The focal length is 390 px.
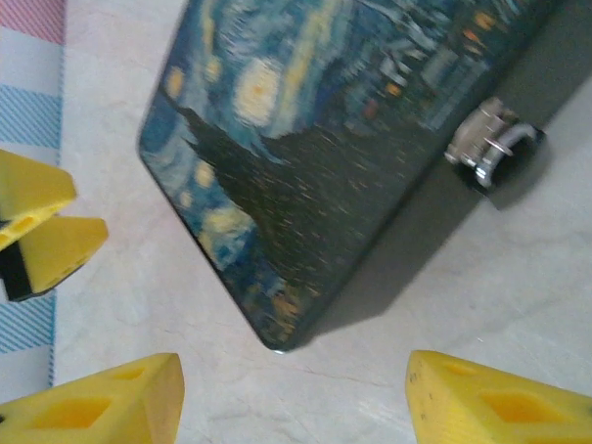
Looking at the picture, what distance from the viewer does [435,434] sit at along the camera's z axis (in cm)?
7.6

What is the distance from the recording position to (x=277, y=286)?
16.7 cm

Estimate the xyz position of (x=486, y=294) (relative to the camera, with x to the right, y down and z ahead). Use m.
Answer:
(0.094, 0.036, 0.191)

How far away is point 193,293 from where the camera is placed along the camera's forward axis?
356mm

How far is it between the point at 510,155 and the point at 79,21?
24.60 inches

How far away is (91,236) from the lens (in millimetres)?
273

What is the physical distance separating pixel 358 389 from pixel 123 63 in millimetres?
441

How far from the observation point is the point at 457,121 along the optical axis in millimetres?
120

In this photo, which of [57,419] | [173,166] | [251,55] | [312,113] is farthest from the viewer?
[173,166]

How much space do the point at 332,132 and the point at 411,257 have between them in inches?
3.96

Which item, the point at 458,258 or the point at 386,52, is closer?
the point at 386,52

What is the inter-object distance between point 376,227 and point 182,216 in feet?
0.40

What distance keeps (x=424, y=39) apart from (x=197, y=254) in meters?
0.28

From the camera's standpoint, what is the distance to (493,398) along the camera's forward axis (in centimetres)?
7.0

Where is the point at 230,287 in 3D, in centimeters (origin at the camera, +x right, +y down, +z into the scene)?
(-3.2, 3.2, 18.8)

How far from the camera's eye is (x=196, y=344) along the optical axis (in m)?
0.35

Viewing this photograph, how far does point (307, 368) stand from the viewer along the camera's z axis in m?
0.27

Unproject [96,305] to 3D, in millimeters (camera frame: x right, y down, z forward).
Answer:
(-268, 112, 505)

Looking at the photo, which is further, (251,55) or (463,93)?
(251,55)

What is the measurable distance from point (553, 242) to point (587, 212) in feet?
0.06

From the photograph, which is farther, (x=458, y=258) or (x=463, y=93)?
(x=458, y=258)

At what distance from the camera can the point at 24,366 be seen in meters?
0.65

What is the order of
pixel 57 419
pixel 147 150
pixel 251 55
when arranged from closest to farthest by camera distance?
1. pixel 57 419
2. pixel 251 55
3. pixel 147 150
